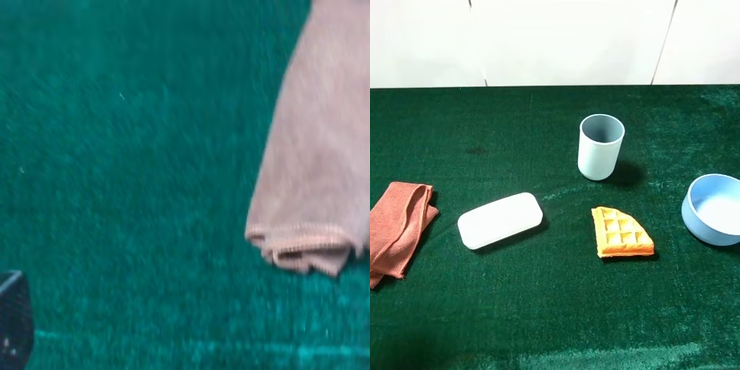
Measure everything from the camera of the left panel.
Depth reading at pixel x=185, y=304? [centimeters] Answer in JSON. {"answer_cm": 31}
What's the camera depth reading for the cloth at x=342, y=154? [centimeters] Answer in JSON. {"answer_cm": 29}
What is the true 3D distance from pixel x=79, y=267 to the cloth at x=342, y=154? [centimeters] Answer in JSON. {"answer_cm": 19}
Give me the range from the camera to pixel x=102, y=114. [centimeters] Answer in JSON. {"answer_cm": 32}
